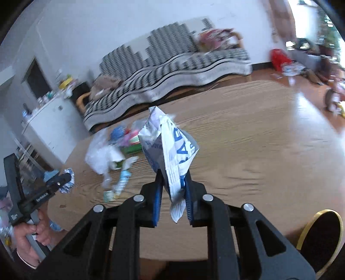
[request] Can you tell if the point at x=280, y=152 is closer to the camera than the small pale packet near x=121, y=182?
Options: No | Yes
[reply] Yes
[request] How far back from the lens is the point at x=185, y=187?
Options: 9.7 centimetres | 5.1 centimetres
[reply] 9.7 centimetres
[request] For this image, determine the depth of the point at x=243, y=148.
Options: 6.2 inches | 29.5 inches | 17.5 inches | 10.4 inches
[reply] 10.4 inches
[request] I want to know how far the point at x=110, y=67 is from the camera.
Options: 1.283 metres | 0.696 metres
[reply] 1.283 metres
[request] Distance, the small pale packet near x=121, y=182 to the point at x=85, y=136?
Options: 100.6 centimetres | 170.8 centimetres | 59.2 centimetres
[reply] 170.8 centimetres
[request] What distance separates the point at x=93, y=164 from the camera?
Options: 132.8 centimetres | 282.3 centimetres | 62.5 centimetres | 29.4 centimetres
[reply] 29.4 centimetres
